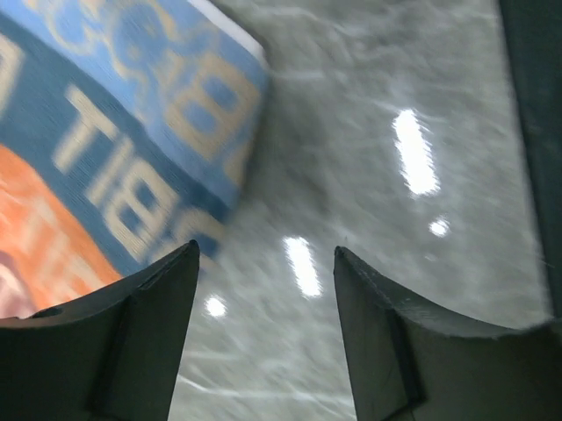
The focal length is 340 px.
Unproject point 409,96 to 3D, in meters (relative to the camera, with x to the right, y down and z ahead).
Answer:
(0.063, -0.057, 0.167)

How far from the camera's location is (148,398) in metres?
0.095

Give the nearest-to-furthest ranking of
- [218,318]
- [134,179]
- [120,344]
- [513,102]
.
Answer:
[120,344], [513,102], [134,179], [218,318]

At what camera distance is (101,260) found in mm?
211

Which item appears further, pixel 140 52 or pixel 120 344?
pixel 140 52

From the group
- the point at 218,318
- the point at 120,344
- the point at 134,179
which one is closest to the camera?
the point at 120,344

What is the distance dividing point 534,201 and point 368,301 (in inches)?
5.45

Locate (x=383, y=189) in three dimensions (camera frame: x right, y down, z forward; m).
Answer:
(0.055, -0.012, 0.181)

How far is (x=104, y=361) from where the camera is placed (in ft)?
0.232

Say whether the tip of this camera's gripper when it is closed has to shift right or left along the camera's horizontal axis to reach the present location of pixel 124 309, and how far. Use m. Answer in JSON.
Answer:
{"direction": "left", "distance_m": 0.031}

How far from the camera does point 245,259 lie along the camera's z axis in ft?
0.660

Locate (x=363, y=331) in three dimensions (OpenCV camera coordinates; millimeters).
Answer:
(24, 34, 98)

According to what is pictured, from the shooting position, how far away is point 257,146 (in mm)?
182

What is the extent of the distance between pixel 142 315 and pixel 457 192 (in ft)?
0.524

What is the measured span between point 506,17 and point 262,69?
0.369 ft

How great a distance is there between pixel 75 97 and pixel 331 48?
0.138 meters

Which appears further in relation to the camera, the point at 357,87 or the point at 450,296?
the point at 450,296

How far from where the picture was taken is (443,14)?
0.155m

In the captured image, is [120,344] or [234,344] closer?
[120,344]

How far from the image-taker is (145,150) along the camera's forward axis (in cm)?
18.8

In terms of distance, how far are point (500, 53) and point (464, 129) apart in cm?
3.6

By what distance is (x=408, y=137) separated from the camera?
17.2cm

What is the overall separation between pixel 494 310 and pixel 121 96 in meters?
0.238

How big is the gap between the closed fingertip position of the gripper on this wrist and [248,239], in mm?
50

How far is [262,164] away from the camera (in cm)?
18.4

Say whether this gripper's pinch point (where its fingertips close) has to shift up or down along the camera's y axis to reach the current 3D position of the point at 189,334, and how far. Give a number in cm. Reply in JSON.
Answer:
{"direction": "down", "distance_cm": 6.1}

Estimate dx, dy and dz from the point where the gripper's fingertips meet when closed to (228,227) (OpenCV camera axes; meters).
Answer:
(-0.023, -0.009, 0.047)
